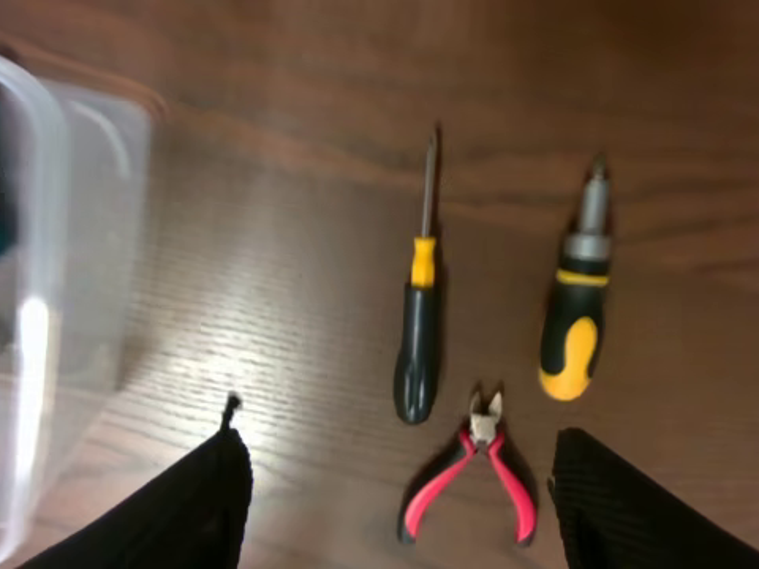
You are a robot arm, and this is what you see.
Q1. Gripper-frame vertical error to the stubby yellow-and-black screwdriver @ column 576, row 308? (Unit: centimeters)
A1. 4cm down

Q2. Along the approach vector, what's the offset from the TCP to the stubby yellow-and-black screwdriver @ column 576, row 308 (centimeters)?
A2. approximately 15cm

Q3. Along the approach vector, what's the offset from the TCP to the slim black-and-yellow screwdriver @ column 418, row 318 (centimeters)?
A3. approximately 15cm

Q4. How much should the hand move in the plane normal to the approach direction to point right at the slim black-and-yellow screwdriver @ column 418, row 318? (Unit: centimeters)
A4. 1cm right / 5cm down

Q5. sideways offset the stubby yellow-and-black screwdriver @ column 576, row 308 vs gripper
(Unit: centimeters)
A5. 9cm right

